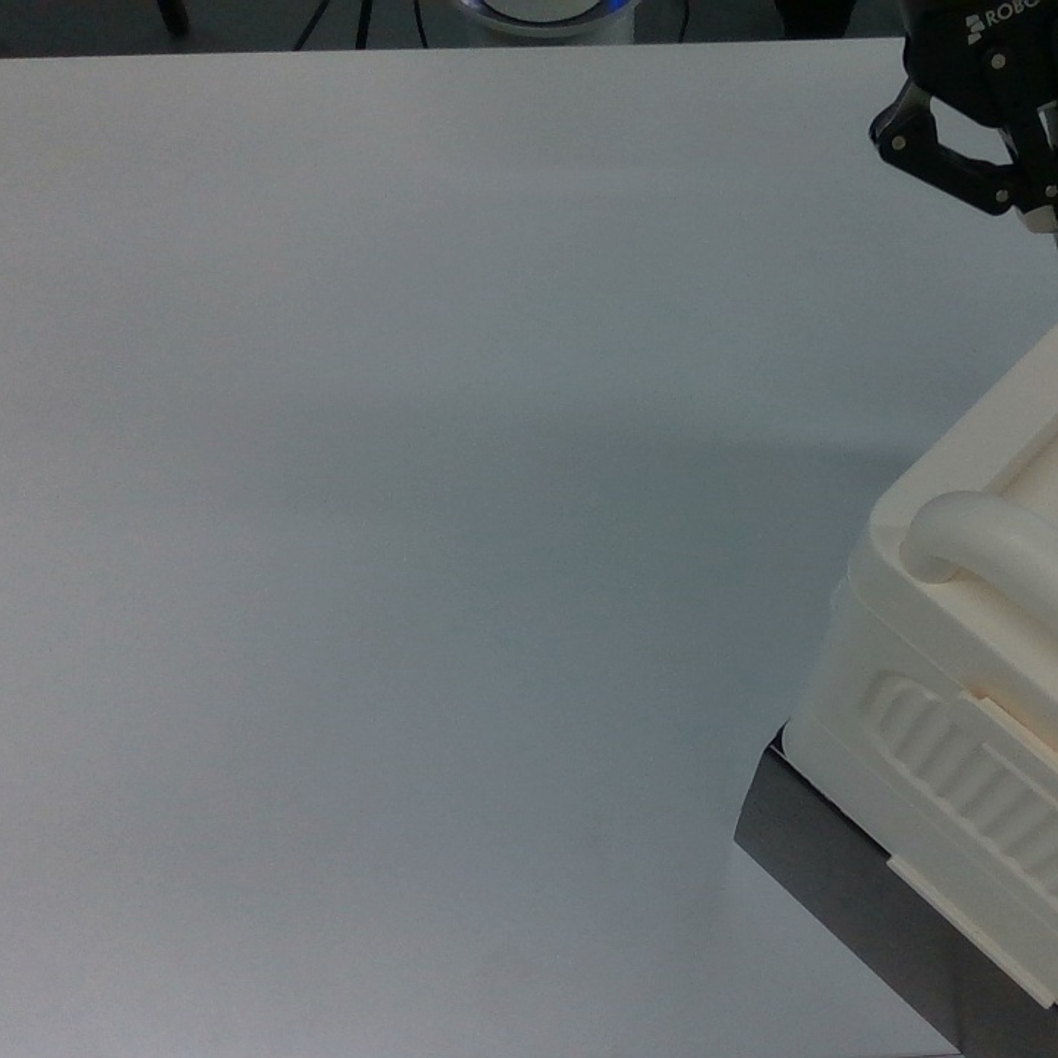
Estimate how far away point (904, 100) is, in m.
0.498
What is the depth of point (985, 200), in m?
0.511
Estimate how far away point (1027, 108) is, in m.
0.487
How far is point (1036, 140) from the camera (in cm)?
49.3
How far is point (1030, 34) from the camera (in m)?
0.479
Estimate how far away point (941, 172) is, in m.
0.504
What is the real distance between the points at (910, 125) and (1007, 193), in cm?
4.6
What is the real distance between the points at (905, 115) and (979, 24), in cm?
4.1
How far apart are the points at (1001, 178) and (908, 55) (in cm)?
6.0
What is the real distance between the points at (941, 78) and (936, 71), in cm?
0.3
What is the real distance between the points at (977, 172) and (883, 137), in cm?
4.0
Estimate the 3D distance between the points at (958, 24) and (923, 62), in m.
0.018
